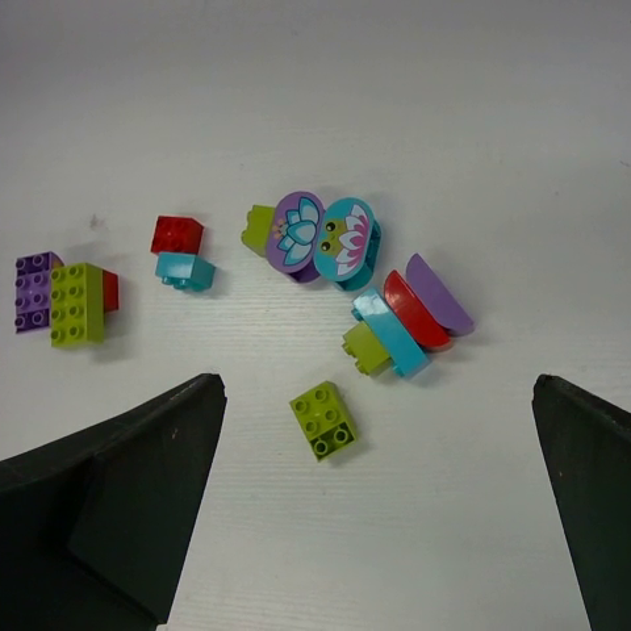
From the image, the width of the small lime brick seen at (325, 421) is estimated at three centimetres.
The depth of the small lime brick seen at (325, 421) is thirty-six centimetres.
